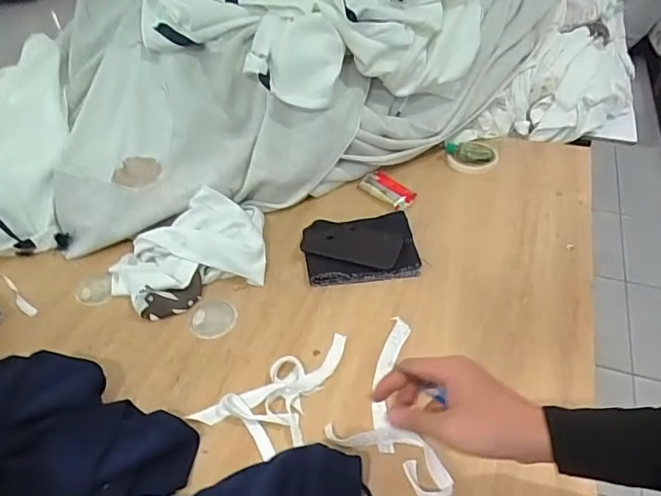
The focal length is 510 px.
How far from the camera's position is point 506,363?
0.701 m

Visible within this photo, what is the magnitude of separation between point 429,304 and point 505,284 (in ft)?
0.405

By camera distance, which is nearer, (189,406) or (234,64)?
(189,406)

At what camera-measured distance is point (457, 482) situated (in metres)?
0.533

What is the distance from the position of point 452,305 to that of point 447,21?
1.733ft

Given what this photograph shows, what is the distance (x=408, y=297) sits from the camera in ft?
2.410

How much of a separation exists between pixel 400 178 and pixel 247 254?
32.2 cm

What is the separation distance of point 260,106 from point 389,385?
537 mm

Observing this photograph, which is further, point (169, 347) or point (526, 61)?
point (526, 61)

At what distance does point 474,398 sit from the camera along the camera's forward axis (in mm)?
449

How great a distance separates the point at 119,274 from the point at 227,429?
0.327 metres

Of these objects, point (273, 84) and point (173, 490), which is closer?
point (173, 490)

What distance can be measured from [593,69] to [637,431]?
0.818 meters

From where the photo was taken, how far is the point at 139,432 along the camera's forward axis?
572mm

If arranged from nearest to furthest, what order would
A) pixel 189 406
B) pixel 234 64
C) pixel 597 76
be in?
pixel 189 406 < pixel 234 64 < pixel 597 76

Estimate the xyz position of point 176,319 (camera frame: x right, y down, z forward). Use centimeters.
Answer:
(-22.0, 10.2, 72.6)

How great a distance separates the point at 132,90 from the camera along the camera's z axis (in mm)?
887

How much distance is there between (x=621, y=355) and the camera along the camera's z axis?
1.590 metres

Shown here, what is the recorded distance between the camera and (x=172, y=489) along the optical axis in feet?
1.783

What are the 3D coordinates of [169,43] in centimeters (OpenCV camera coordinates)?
(-27.3, -34.7, 86.3)

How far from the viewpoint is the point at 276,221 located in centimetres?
87.5

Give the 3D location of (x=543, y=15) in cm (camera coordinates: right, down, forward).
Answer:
(44.5, -48.5, 106.2)

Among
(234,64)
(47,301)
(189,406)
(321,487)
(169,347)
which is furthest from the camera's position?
(234,64)
